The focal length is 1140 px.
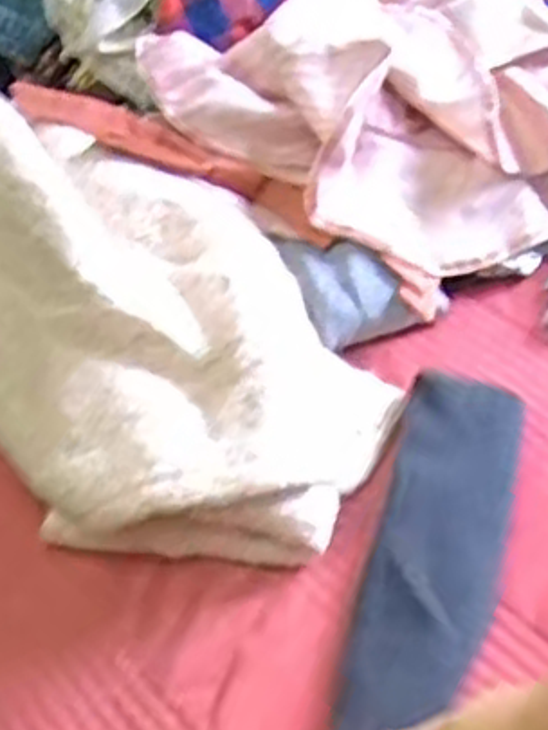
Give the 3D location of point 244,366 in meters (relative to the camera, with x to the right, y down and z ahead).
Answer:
(-0.019, 0.001, 0.725)

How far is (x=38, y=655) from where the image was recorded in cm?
71.7

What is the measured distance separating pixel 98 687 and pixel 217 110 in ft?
1.425

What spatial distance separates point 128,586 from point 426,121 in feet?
1.387

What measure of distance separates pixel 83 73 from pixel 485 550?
527 millimetres

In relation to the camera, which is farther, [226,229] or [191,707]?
[226,229]

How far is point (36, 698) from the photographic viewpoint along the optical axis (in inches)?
27.53

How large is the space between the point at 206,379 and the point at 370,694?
0.674 ft

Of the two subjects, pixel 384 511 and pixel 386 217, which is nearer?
pixel 384 511

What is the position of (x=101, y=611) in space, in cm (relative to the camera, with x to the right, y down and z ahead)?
(-10.7, 15.1, 71.9)

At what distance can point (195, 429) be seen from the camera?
2.337ft

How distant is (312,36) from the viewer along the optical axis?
92.0cm

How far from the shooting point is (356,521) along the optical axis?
0.734 m

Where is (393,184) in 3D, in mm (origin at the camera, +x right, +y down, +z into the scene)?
(92, -138, 872)

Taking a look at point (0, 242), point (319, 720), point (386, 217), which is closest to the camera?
point (319, 720)

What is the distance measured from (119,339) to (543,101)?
40.2 centimetres

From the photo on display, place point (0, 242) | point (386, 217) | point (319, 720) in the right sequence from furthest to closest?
1. point (386, 217)
2. point (0, 242)
3. point (319, 720)

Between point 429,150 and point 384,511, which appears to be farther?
point 429,150

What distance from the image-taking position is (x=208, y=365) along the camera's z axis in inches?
28.73

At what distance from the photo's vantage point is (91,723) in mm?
683

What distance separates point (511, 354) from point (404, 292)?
0.087 meters

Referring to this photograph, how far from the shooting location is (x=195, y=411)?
71.8 cm

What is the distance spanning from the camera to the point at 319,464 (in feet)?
2.383
